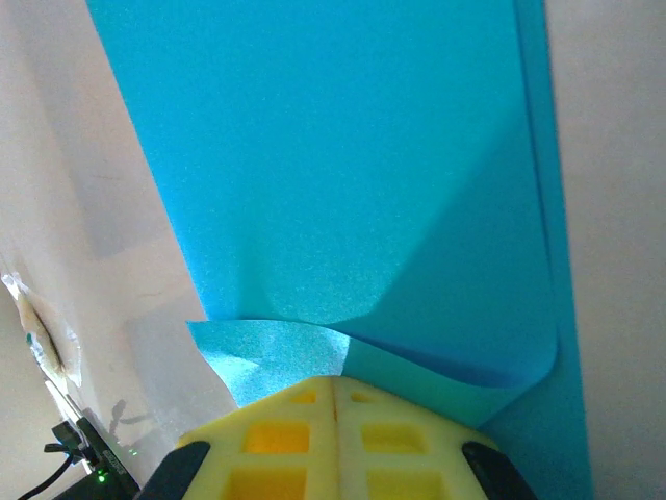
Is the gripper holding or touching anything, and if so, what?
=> It appears to be touching or gripping the folded-over edge of a blue sheet that looks like paper.
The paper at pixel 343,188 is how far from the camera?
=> 7.0 centimetres.
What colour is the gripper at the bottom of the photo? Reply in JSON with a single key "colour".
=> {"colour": "yellow"}
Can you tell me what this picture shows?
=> A yellow gripper with black parts is at the curled-up edge of a blue sheet that lies on a pale surface, with a black device showing small green lights at the lower left.
